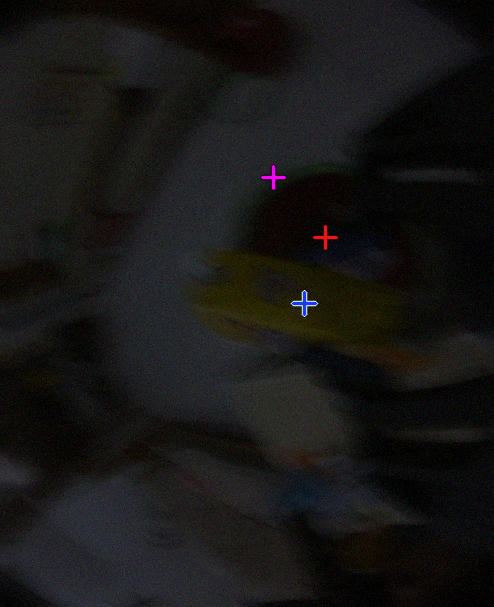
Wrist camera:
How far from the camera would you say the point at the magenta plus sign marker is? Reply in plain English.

The camera sees the point at the magenta plus sign marker at a depth of 221 mm.

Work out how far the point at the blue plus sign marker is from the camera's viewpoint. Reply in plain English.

From the viewpoint of this photo, the point at the blue plus sign marker is 111 mm away.

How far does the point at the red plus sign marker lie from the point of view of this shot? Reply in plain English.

The distance from the camera to the point at the red plus sign marker is 90 mm.

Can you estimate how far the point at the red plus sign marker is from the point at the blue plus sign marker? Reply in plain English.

Between the point at the blue plus sign marker and the point at the red plus sign marker, the distance is 35 mm.

